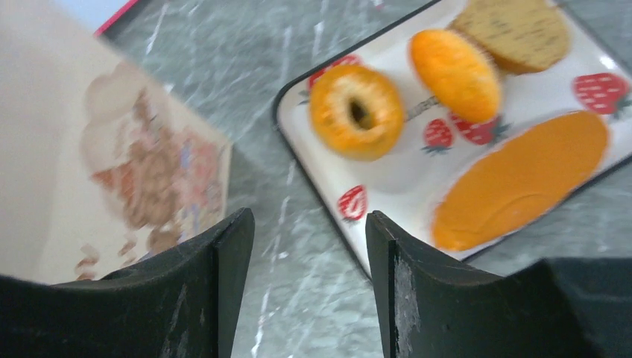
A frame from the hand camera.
The strawberry-print tray @ (391, 184) is where the golden-orange bread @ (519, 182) has to end up. Which way does it move, left or right?
left
Is the golden-orange bread too broad to fit between fingers with a 150mm opening?
No.
